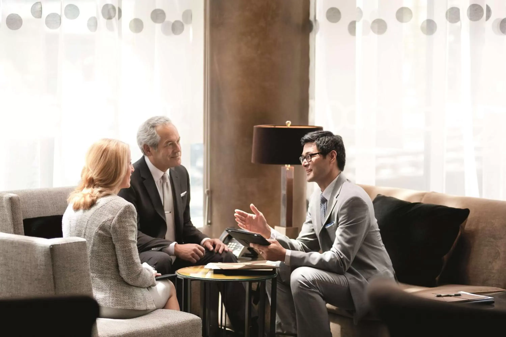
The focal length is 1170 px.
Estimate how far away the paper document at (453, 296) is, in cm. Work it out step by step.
Edge pixels: (421, 296), (491, 297)
Physical span ~ 32.5 cm
Span in the image = sqrt((491 - 421)**2 + (297 - 296)**2) = 70 px
Depth = focal length * physical span / span in the image = 1170 * 32.5 / 70 = 543.2 cm
